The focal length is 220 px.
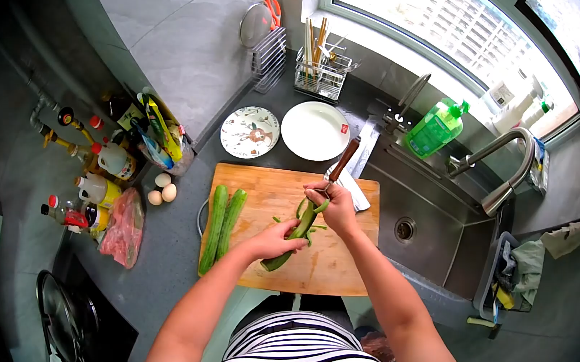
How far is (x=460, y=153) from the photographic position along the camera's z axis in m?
0.656

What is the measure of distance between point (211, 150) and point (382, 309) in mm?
619

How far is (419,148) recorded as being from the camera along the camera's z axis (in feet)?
2.093

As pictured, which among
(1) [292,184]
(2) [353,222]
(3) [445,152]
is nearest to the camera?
(2) [353,222]

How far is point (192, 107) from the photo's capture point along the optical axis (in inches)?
20.95

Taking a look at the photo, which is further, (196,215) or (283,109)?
(283,109)

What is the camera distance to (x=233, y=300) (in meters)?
1.196

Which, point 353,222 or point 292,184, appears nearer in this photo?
point 353,222

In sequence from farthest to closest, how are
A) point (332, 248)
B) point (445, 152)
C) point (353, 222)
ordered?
point (445, 152), point (332, 248), point (353, 222)

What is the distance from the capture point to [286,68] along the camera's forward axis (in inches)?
29.03

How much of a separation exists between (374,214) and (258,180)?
338 millimetres

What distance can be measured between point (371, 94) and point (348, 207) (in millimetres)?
516

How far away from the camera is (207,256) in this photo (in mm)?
509

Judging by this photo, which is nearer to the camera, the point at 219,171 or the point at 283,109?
the point at 219,171

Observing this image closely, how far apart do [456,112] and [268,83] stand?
60.9cm

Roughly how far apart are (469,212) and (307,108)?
914mm

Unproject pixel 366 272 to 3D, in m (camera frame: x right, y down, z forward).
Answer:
(0.136, 0.164, 0.358)

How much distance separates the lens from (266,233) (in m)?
0.409

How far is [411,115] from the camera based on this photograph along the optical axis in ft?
2.099

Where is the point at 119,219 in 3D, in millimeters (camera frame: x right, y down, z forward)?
(-532, 119, 535)

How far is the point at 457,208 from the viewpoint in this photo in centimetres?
83.0

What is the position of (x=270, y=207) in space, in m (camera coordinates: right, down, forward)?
(-0.053, 0.070, 0.593)

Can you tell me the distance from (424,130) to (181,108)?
0.684m
